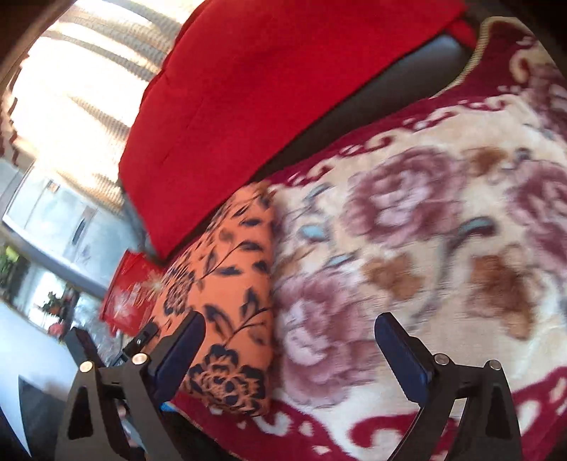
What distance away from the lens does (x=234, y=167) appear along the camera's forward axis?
0.468 meters

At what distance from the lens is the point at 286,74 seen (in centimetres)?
32.1

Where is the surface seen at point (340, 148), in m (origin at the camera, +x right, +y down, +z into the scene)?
(0.088, -0.161, 0.321)

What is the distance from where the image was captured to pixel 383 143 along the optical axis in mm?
252

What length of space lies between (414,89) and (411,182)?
0.218 m

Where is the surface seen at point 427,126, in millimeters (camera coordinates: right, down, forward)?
(185, -157, 206)

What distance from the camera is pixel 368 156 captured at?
0.260m

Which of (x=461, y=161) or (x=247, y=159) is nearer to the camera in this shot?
(x=461, y=161)

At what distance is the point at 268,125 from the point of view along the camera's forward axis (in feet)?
1.276

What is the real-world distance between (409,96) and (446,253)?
291 millimetres

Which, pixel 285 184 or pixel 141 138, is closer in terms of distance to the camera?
pixel 285 184

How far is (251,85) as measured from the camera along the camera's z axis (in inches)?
14.05

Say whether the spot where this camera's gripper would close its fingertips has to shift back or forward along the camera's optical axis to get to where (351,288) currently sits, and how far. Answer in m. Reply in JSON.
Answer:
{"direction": "forward", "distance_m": 0.056}

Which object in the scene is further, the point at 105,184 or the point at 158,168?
the point at 105,184

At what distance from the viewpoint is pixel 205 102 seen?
1.362ft

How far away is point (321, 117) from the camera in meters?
0.342

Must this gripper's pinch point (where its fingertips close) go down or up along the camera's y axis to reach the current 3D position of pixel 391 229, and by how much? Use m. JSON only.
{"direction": "up", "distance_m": 0.053}

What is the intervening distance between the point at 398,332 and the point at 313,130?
1.225 feet

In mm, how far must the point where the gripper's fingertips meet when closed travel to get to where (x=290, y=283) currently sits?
113

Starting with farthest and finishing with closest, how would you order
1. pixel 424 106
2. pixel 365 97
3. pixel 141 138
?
pixel 141 138 → pixel 365 97 → pixel 424 106

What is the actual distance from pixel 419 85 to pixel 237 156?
0.400m

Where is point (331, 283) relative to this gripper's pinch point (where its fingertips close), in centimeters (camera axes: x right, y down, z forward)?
(4.2, -0.1, 7.5)

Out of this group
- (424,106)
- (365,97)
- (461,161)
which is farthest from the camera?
(365,97)

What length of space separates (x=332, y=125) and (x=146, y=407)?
41.5 cm

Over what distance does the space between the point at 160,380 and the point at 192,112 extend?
0.579 metres

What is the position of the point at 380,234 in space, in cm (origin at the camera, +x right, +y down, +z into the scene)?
(9.0, -1.2, 19.3)

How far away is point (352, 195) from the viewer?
0.246 m
